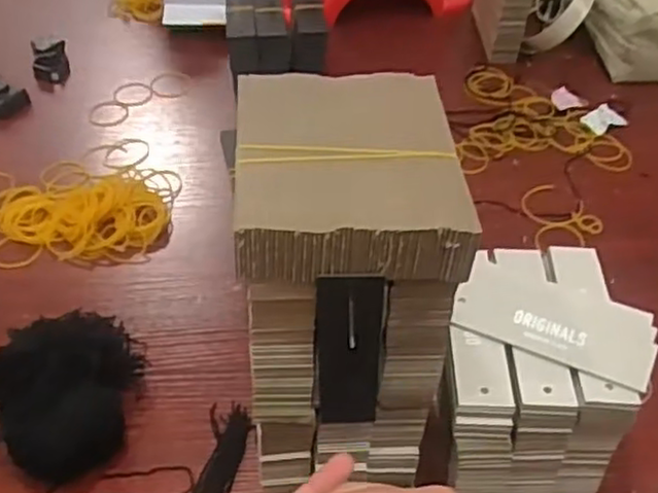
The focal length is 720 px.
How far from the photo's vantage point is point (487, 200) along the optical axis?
0.702 meters

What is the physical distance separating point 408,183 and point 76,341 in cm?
28.3

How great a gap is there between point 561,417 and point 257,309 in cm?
19.6

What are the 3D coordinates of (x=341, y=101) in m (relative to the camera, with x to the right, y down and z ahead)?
(0.007, -0.077, 0.383)

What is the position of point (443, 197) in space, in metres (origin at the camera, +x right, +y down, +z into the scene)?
(0.052, -0.022, 0.327)

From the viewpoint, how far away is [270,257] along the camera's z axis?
0.325m

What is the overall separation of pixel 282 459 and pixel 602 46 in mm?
655

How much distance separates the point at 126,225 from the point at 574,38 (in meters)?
0.601

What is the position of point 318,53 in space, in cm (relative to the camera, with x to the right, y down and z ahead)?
(-1.2, -21.8, 81.3)

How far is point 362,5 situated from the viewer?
3.071 ft

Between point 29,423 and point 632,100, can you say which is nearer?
point 29,423

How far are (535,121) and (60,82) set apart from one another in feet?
1.823

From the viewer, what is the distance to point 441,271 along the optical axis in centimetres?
32.9

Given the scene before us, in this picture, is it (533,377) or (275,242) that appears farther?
(533,377)

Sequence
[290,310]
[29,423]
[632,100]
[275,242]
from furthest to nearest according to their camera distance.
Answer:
[632,100] → [29,423] → [290,310] → [275,242]

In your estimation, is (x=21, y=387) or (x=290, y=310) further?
(x=21, y=387)

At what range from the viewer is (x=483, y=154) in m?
0.748

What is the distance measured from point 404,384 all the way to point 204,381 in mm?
209

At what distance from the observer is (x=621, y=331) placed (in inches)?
17.23

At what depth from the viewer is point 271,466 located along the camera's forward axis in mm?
450

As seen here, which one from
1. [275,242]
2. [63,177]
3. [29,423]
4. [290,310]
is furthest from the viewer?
[63,177]

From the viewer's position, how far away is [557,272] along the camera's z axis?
0.486 metres

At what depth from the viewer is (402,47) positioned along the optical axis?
964mm
